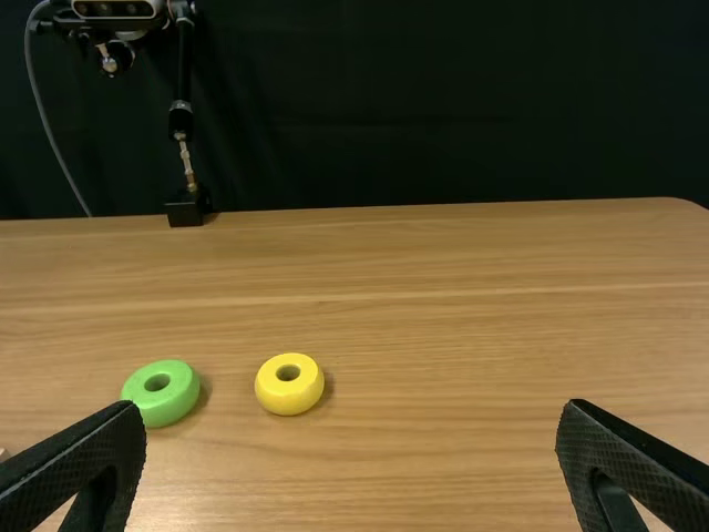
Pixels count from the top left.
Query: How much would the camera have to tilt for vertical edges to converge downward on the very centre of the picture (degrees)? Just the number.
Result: 60
